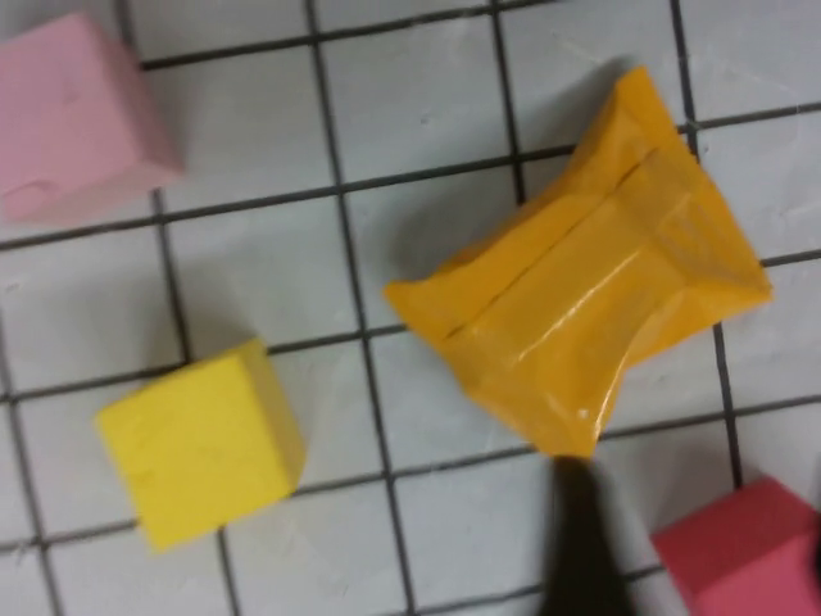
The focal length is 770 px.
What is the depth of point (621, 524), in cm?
21.9
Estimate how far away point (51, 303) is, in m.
0.210
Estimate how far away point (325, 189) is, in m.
0.211
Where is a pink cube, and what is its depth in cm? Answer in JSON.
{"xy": [77, 116], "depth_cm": 17.2}
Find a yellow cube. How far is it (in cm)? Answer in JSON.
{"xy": [199, 443], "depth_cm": 17.8}
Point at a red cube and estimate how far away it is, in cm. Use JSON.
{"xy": [751, 553], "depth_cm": 19.1}
